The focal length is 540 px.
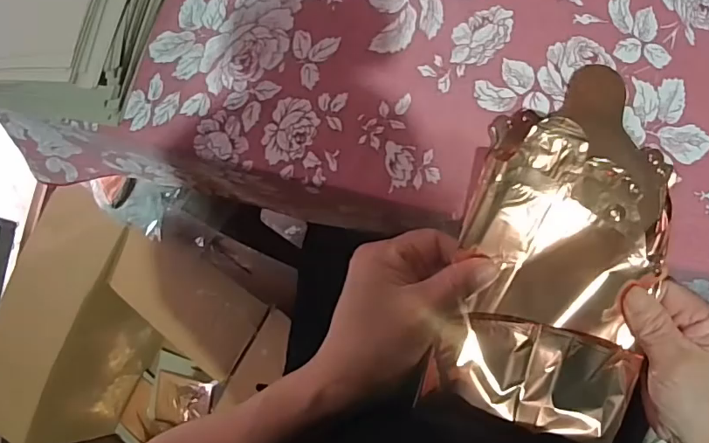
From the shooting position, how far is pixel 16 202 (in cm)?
140.9

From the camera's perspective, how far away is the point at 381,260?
305 millimetres

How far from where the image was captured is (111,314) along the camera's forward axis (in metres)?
0.950

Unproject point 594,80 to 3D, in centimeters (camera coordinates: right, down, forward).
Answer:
(15.7, -9.2, 31.9)

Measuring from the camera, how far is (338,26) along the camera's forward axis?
1.151 feet

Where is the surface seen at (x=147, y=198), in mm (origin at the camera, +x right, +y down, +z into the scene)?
(-292, -27, 716)

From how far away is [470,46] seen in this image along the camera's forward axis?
1.103 feet

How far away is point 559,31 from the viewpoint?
1.081 feet

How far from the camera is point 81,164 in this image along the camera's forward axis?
51.2 centimetres

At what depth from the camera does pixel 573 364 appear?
0.301m

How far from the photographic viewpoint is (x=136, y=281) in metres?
0.862

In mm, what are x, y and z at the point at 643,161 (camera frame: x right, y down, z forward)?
(181, -36, 302)
